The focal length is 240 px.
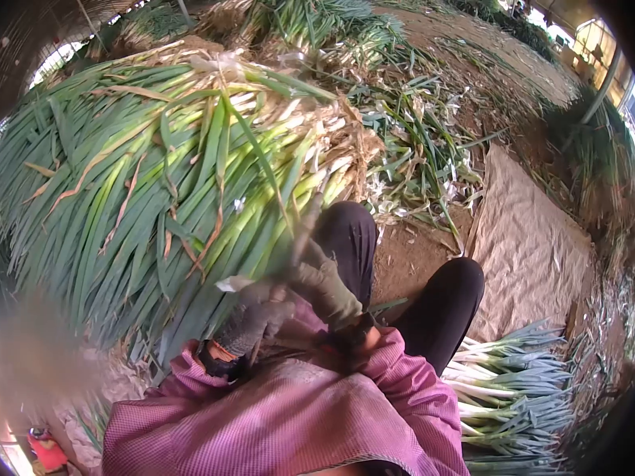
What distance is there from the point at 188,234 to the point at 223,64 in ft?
1.520

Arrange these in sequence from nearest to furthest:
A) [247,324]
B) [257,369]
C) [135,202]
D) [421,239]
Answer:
[247,324]
[257,369]
[135,202]
[421,239]

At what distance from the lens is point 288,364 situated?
0.322 meters

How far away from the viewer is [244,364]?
348 millimetres

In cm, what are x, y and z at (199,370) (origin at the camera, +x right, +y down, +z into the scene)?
(-15.8, 18.5, 27.1)

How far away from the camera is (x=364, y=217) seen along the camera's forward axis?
0.523 m

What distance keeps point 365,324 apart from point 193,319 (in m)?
0.372

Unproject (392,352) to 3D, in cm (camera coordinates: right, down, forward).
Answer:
(11.4, 16.8, 31.9)

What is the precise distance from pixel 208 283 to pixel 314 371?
0.979ft

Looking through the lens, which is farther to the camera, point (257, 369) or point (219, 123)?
point (219, 123)

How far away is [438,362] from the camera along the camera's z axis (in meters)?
0.414

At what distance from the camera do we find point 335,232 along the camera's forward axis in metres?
0.504

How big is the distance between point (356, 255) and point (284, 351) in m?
0.239

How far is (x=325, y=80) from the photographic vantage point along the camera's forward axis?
122.1cm

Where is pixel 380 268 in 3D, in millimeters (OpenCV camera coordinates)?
(247, 120, 928)

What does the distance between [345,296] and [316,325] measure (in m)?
0.123

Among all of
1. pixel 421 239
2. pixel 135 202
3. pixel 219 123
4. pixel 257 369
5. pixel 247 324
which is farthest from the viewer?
pixel 421 239

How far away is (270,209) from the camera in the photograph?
533 millimetres

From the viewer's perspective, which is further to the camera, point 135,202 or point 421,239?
point 421,239

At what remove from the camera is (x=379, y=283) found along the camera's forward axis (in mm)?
907

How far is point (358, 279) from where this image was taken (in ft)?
1.645

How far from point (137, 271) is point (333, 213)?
0.437 metres
